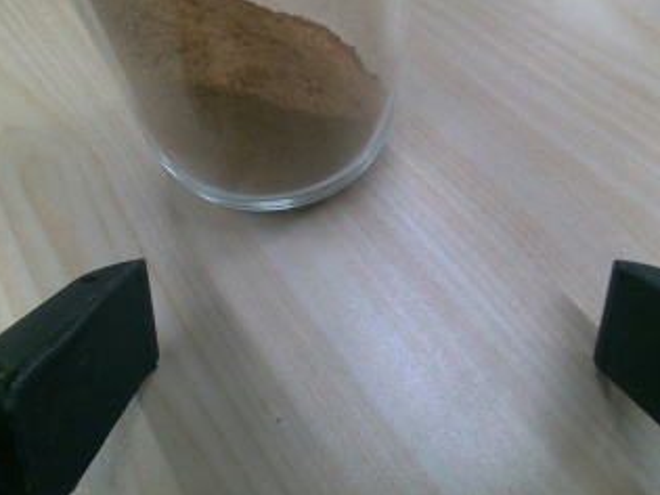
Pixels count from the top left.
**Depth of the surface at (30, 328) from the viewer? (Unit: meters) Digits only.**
0.068

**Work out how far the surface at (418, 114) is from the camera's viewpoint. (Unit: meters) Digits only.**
0.177

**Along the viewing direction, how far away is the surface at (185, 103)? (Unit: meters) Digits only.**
0.115

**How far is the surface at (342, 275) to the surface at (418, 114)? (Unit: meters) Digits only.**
0.076

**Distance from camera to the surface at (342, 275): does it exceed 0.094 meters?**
Yes

